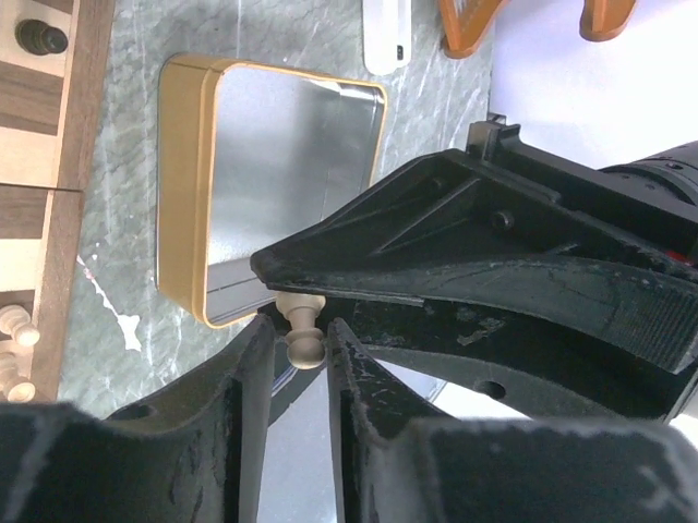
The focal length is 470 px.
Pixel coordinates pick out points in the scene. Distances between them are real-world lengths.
**Tell me the distance between pixel column 212, row 131 and pixel column 184, row 221. Reply in plain English.**
It's about 6.6 centimeters.

**Along the viewing direction, how far away is pixel column 625, row 199? Reply in plain English.**
Depth: 13.8 centimeters.

**how far away is pixel column 212, row 131 from the camera in this shot
Reply in plain English.**
About 27.4 centimeters from the camera.

